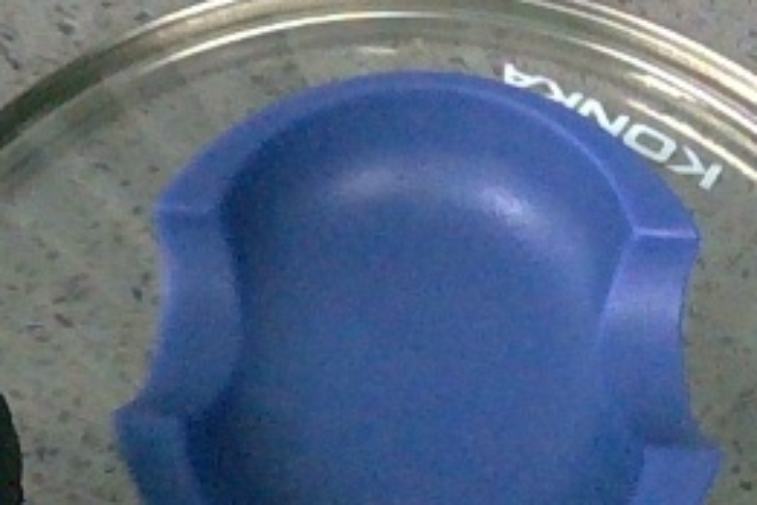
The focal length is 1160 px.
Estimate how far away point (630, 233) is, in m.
0.11
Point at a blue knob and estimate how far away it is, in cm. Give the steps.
Location: (416, 370)
Opposite edges: (149, 368), (683, 368)
Size in the image = 683 - 149 = 534 px
Actual size ~ 4.8 cm
Distance from the camera = focal length * actual size / size in the image = 1160 * 4.8 / 534 = 10.4 cm
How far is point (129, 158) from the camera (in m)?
0.18
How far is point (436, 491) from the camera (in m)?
0.11
